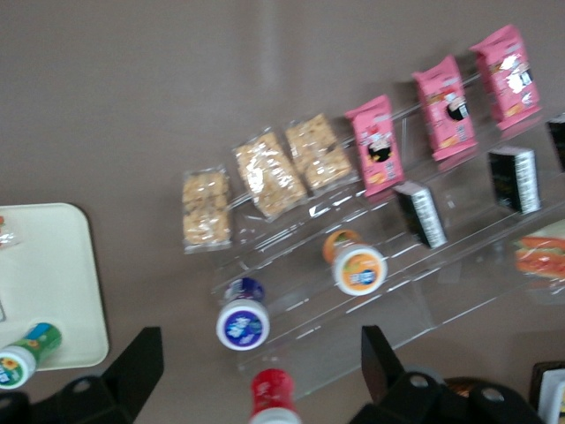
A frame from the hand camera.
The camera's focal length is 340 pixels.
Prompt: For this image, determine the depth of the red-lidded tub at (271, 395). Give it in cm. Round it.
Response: 37 centimetres

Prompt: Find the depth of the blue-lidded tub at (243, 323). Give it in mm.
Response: 370 millimetres

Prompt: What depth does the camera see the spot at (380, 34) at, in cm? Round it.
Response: 48 centimetres

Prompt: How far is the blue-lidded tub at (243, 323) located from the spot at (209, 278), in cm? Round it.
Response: 18 centimetres

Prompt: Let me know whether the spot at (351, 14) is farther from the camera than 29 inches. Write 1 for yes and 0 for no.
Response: 0

